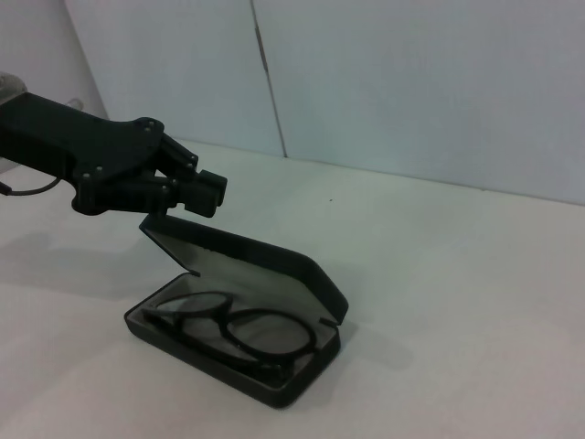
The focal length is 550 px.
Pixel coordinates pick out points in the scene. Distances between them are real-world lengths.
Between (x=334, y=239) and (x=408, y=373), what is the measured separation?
0.182 metres

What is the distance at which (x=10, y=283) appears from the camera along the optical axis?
1.756 feet

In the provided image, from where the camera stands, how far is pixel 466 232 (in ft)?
1.617

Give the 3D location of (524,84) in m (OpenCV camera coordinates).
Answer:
(0.192, -0.116, 0.475)

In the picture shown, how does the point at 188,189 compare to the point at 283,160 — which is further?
the point at 283,160

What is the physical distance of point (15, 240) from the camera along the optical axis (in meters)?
0.619

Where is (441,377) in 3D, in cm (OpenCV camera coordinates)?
(9.1, 9.9, 35.3)

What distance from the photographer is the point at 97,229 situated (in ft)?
2.003

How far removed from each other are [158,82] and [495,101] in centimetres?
49.2

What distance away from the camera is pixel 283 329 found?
0.388 m

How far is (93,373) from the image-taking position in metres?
0.404

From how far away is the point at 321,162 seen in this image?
674 millimetres

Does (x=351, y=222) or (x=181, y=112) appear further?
(x=181, y=112)

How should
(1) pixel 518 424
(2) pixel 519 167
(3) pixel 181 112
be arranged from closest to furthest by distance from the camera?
(1) pixel 518 424 < (2) pixel 519 167 < (3) pixel 181 112

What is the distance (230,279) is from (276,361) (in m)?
0.082

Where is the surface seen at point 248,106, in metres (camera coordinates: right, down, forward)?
(-0.064, -0.146, 0.705)

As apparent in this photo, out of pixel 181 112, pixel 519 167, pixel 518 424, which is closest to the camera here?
pixel 518 424

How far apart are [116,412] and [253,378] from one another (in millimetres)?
95

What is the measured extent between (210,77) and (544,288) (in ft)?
1.609

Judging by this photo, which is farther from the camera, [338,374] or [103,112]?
[103,112]

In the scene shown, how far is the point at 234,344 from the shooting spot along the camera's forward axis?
383 mm

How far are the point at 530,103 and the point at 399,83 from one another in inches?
4.95

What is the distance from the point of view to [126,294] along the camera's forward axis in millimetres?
487
